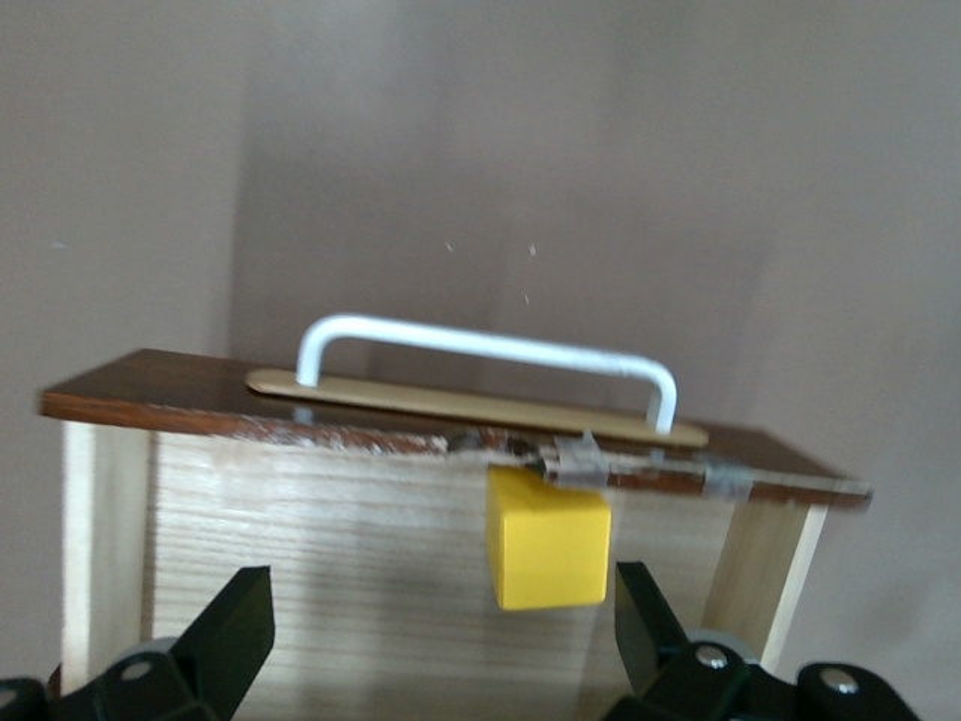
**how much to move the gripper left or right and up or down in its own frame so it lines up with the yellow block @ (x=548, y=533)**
Move 39 millimetres to the right and 21 millimetres down.

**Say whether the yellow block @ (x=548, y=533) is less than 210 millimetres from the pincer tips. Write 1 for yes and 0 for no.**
1

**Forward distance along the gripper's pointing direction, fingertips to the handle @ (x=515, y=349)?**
Close to 83 millimetres.

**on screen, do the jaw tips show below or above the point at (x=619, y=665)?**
The jaw tips appear above the point at (x=619, y=665) in the shot.

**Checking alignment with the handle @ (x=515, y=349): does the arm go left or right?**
Hmm, right.

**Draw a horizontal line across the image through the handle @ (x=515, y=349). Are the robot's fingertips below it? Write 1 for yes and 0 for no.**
1.

